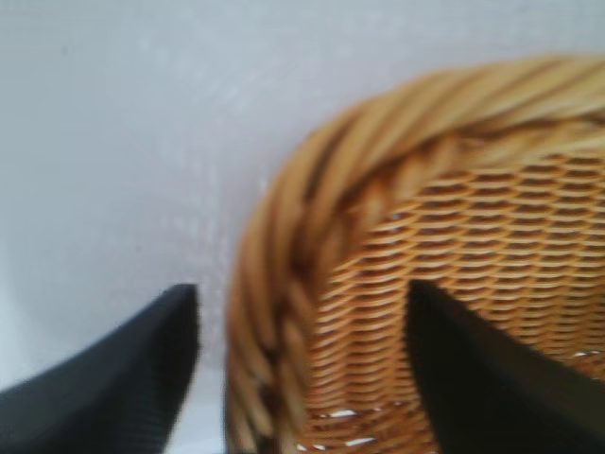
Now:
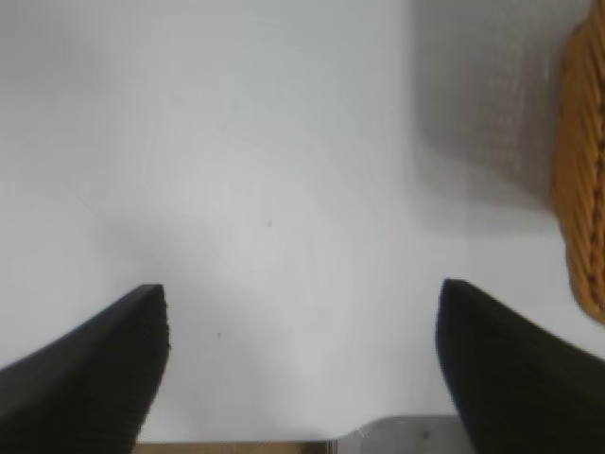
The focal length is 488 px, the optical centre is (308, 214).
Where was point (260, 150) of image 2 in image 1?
out of view
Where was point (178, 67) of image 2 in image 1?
out of view
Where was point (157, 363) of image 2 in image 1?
on the gripper
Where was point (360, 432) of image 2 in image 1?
out of view
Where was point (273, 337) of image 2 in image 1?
out of view
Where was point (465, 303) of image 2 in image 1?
on the gripper
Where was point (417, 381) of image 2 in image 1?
out of view
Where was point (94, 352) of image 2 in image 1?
on the gripper
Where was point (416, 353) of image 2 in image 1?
out of view
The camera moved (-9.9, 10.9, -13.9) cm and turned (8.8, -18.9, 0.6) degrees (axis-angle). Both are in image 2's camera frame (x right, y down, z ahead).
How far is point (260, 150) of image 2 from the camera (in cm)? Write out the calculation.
Match in image 1: out of view, so can't triangulate
Estimated depth ≈ 31.4 cm
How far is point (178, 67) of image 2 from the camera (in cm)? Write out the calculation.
Match in image 1: out of view, so can't triangulate
Estimated depth ≈ 30.0 cm
